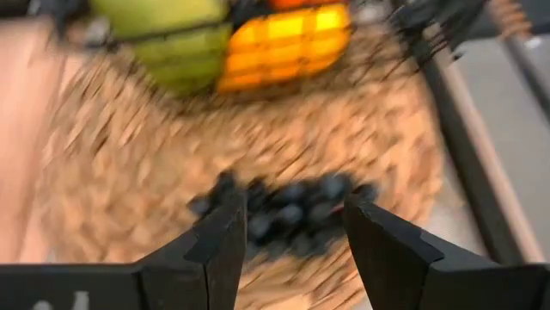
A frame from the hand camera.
Prompt: What's the depth to the surface at column 332, row 26? Give it in meters. Just the number.
Response: 0.227

Prompt: Does the surface at column 210, row 295 fall at a range of less than 0.03 m from the camera? (yes/no)
Response: No

Prompt: What depth does the camera see the surface at column 302, row 221 at? Give it in meters. Just the number.
Response: 0.190

Prompt: the camera and the surface at column 273, row 102 more than 0.1 m apart? (yes/no)
Response: Yes

Prompt: From the camera's point of view, is the surface at column 171, row 156 or the surface at column 293, row 233 farther away?
Response: surface at column 171, row 156

